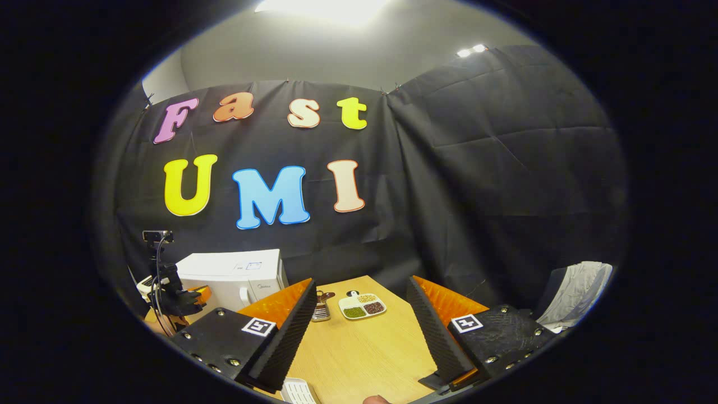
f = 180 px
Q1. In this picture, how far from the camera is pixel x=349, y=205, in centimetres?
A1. roughly 90.9 cm

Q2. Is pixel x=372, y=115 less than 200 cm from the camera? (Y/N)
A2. Y

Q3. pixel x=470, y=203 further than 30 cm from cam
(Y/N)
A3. Y

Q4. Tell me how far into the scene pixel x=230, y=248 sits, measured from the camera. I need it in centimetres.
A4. roughly 62.3 cm

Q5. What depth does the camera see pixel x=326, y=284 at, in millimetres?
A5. roughly 810 mm

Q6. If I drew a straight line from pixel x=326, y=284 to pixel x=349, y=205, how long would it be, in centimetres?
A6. roughly 47.1 cm

